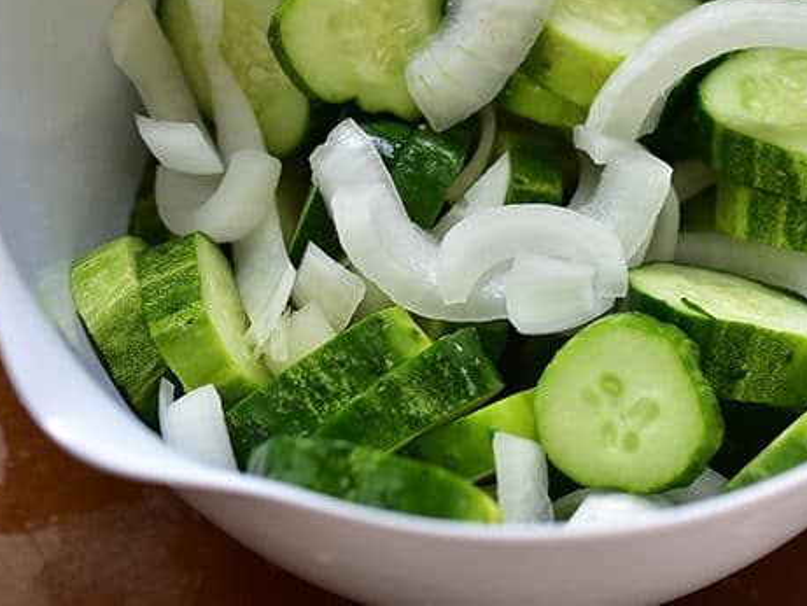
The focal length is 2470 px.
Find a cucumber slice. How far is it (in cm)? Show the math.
Position in the image: (371, 479)
Endpoints: (254, 450), (499, 508)
Size in the image = sqrt((499 - 254)^2 + (508 - 450)^2) = 252 px
Physical size: about 4.3 cm
Depth = focal length * physical size / size in the image = 2470 * 4.3 / 252 = 42.1 cm
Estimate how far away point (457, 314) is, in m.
0.48
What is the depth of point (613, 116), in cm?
50.0
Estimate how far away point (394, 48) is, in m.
0.51
